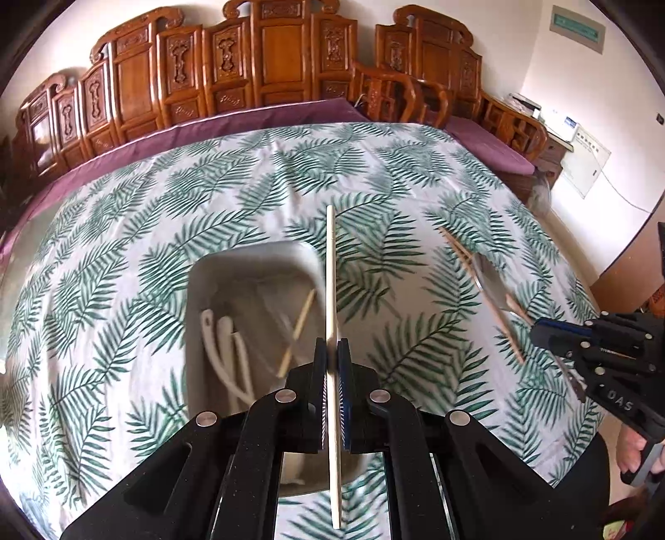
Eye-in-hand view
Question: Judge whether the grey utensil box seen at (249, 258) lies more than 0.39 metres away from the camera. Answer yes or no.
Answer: No.

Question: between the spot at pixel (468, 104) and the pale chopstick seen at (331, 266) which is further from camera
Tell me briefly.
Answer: It's the spot at pixel (468, 104).

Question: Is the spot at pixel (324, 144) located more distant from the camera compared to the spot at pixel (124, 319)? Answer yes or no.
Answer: Yes.

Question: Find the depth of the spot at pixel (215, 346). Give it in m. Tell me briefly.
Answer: Maybe 0.22 metres.

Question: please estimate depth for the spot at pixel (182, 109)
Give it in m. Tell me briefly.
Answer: It's about 0.81 metres away.

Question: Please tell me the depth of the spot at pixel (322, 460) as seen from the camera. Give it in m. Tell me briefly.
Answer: About 0.17 metres.

